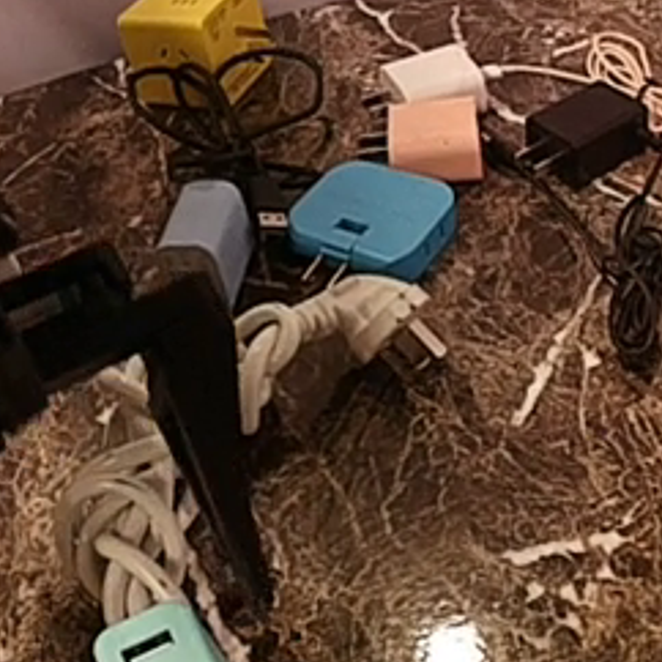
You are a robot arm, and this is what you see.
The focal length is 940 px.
<question>Across the image, toward the yellow cube adapter, which way does the plug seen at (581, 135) need to go? Left or right?</question>
<answer>Left</answer>
<question>To get to the yellow cube adapter, does the plug need to travel up or down in the frame?</question>
<answer>Up</answer>
<question>Based on the photo, is the plug narrow enough to grip with fingers that open to 7.9 centimeters? (yes/no)</question>
<answer>Yes</answer>
